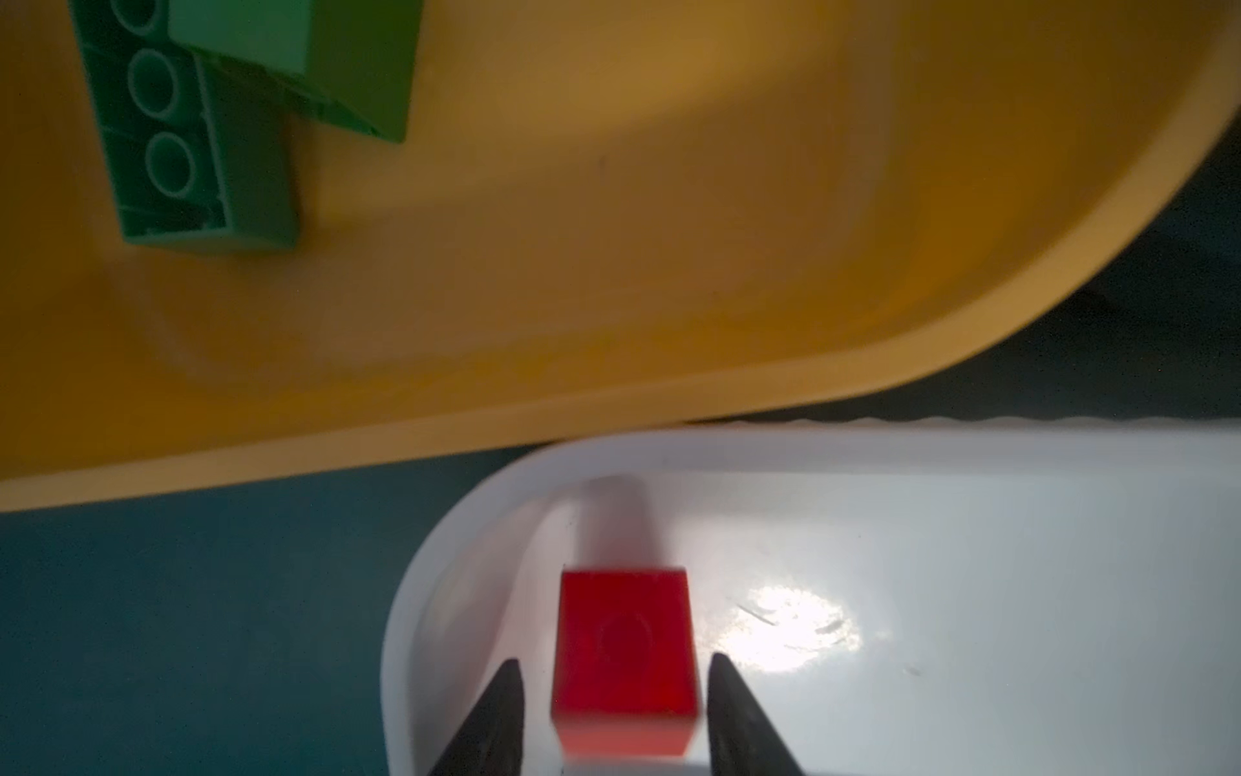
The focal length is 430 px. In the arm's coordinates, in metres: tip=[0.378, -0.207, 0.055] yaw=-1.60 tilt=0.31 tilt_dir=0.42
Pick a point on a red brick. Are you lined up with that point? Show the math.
Red brick: at (625, 639)
Going straight down, the gripper lands at: (608, 679)
Gap right in the image ≈ 0.004 m
Gap up in the image ≈ 0.007 m
Image right, in the arm's axes = (cos(yaw), sin(yaw)) = (cos(-1.60), sin(-1.60)) = (-0.029, -1.000)
Image up, in the arm's axes = (-sin(yaw), cos(yaw)) = (1.000, -0.029)
Move = gap right · image right + gap up · image up = 0.004 · (-0.029, -1.000) + 0.007 · (1.000, -0.029) = (0.007, -0.004) m
New position = tip + move = (0.378, -0.207) + (0.007, -0.004) = (0.385, -0.211) m
Distance to move = √(0.007² + (-0.004)²) = 0.008 m
Lined up (within 0.02 m)? 0.008 < 0.02, so yes
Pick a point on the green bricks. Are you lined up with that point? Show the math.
Green bricks: at (202, 147)
Going straight down, the gripper lands at: (608, 679)
Gap right in the image ≈ -0.099 m
Gap up in the image ≈ 0.109 m
Image right, in the arm's axes = (cos(yaw), sin(yaw)) = (cos(-1.60), sin(-1.60)) = (-0.029, -1.000)
Image up, in the arm's axes = (-sin(yaw), cos(yaw)) = (1.000, -0.029)
Move = gap right · image right + gap up · image up = -0.099 · (-0.029, -1.000) + 0.109 · (1.000, -0.029) = (0.112, 0.096) m
New position = tip + move = (0.378, -0.207) + (0.112, 0.096) = (0.490, -0.111) m
Distance to move = √(0.112² + 0.096²) = 0.148 m
Lined up (within 0.02 m)? 0.148 ≥ 0.02, so no
